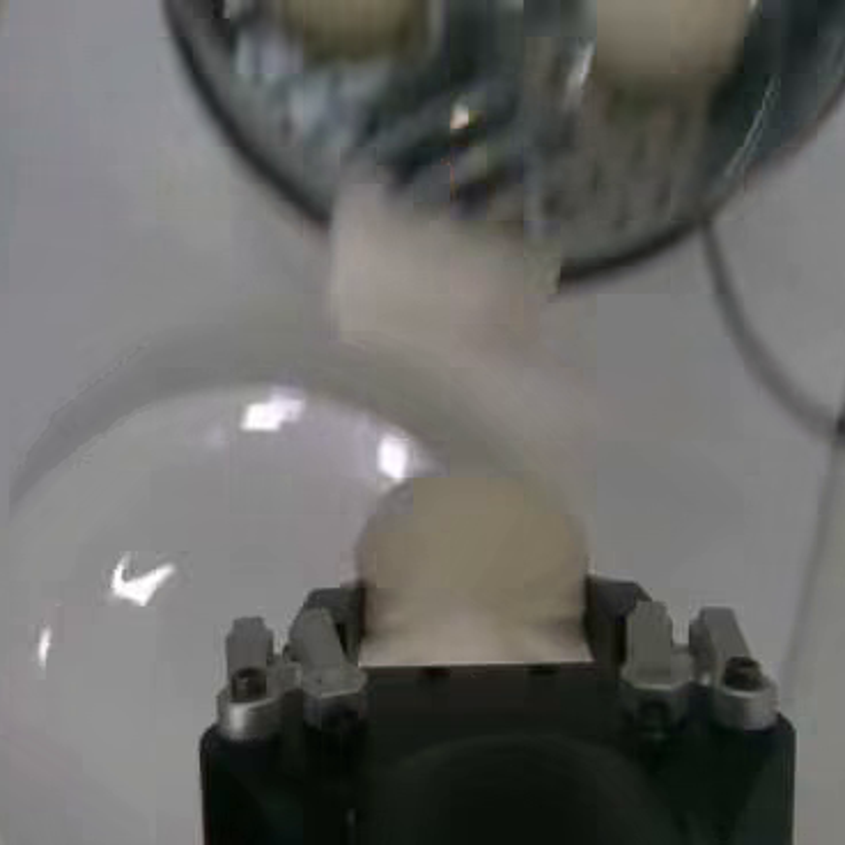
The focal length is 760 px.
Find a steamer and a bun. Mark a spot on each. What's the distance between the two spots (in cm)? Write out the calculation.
Steamer: pixel (520, 115), depth ≈ 34.4 cm
Bun: pixel (471, 568), depth ≈ 21.7 cm
Offset across the image ≈ 18.5 cm
Depth offset = 34.4 - 21.7 = 12.7 cm
Total distance = √(offset across the image² + depth offset²) = √(18.5² + 12.7²) = 22.4 cm
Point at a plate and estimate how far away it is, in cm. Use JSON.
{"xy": [154, 621], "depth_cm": 44.0}
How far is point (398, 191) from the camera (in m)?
0.33
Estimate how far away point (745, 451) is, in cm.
50.7
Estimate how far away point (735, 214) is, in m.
0.52
